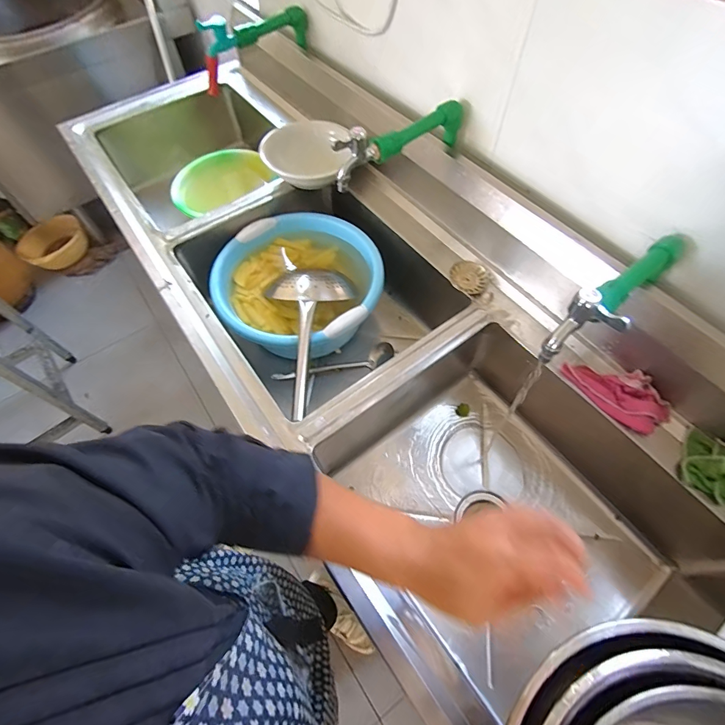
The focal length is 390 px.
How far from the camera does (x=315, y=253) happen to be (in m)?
0.90

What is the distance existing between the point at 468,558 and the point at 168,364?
1686 millimetres

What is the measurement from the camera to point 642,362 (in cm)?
61.6

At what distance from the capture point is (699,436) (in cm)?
56.5

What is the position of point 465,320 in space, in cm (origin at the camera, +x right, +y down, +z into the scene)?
(18.1, -7.4, 68.2)

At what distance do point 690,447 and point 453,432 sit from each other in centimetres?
36.5

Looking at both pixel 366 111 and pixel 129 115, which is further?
pixel 129 115

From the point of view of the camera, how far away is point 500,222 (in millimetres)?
666

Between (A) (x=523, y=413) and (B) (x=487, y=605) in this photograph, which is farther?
(A) (x=523, y=413)

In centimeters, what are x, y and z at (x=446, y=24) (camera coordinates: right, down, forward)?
(13.7, -55.1, 63.3)

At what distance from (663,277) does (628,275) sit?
134mm

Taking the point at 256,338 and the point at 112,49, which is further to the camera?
the point at 112,49

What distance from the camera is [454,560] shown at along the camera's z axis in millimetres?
304

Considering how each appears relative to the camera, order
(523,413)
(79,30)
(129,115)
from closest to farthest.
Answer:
(523,413) < (129,115) < (79,30)

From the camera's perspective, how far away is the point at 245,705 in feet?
0.74

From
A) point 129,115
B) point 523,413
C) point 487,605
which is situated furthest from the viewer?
point 129,115

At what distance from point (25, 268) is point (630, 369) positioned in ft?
6.79

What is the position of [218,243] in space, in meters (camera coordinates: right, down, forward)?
(-0.313, -0.259, 0.843)

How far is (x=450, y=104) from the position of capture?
669 millimetres

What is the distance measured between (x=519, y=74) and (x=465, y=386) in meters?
0.53

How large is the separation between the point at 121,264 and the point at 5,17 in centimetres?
88.3

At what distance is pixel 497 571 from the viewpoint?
288 mm

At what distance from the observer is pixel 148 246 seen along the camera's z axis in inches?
30.92
